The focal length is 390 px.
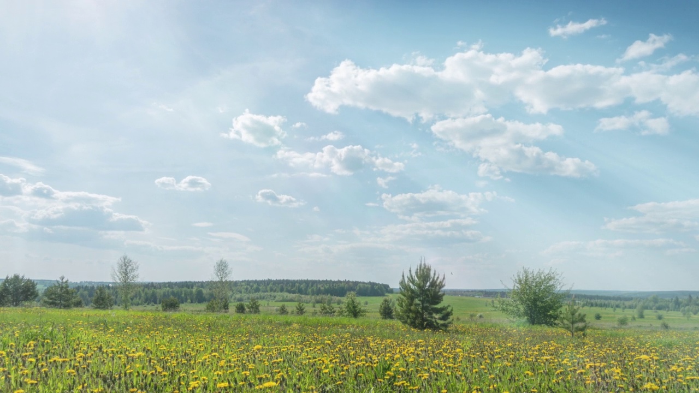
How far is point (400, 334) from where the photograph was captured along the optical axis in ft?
55.1

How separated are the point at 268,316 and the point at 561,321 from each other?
1902 cm

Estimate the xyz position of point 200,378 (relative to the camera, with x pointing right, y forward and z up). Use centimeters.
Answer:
(-241, 630, -293)

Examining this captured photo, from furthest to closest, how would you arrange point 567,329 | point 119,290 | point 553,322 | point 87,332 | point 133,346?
point 119,290 > point 553,322 > point 567,329 > point 87,332 > point 133,346

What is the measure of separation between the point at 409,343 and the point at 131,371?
7435 mm

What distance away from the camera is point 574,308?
22.1 meters

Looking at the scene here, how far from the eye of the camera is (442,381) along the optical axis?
20.7 feet

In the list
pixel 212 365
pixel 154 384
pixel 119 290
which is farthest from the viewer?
pixel 119 290

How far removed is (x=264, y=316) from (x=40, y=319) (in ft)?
45.8

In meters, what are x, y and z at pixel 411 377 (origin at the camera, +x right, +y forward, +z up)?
(1.08, 6.82, -3.17)

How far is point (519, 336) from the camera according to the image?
665 inches

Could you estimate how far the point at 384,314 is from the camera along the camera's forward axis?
155 ft

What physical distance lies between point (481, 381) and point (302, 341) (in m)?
5.89

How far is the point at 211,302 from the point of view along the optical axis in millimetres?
53906

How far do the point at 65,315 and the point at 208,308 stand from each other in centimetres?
2986

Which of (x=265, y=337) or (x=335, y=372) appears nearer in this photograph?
(x=335, y=372)

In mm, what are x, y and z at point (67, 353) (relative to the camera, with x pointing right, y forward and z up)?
(-5862, 8141, -3281)

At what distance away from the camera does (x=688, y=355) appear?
10078 mm

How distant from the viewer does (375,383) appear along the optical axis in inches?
256

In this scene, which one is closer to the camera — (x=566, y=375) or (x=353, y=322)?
(x=566, y=375)

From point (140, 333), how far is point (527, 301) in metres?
37.7

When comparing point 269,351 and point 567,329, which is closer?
point 269,351

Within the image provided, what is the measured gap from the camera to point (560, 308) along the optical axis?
39562 millimetres
